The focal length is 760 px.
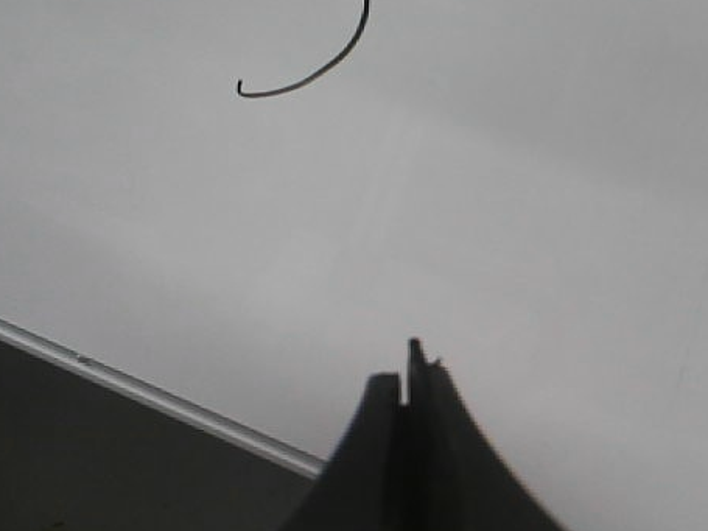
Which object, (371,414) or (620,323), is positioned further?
(620,323)

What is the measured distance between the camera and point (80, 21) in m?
0.421

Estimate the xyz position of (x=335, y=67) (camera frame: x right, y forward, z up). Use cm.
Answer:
(-0.9, 37.6, 9.8)

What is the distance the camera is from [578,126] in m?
0.341

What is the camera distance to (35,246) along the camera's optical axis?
0.437 metres

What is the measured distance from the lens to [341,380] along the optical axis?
1.276 feet

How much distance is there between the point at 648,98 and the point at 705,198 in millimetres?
52

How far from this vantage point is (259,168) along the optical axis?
40.5cm

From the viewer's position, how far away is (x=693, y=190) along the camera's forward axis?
33.3cm

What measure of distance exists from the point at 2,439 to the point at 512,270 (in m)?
1.117

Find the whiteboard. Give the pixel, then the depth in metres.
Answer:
(651, 145), 0.332 metres

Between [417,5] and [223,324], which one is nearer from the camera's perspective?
[417,5]

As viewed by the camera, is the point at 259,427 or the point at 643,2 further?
the point at 259,427

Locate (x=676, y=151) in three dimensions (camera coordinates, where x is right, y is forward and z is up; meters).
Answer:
(0.142, 0.329, 0.050)

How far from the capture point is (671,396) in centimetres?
34.3

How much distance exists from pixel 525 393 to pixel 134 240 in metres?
0.219

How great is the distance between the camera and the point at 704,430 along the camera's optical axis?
336 mm

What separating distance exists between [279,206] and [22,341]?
0.170 meters
